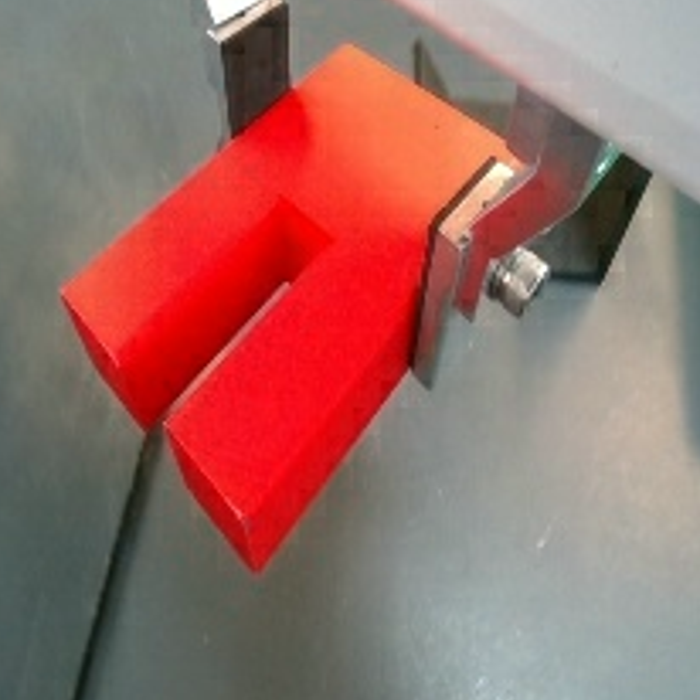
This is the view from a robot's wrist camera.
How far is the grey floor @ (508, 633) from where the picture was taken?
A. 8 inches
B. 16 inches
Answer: A
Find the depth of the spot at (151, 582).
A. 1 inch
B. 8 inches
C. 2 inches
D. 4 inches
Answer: B
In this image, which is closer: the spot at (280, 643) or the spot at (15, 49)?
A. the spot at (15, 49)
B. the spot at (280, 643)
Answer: B
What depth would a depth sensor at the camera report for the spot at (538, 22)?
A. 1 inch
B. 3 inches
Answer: B
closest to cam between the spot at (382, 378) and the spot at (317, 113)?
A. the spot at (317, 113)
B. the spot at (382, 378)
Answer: B
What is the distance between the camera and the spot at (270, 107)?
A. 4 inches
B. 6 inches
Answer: B
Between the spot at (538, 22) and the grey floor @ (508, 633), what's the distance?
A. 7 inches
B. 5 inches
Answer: A
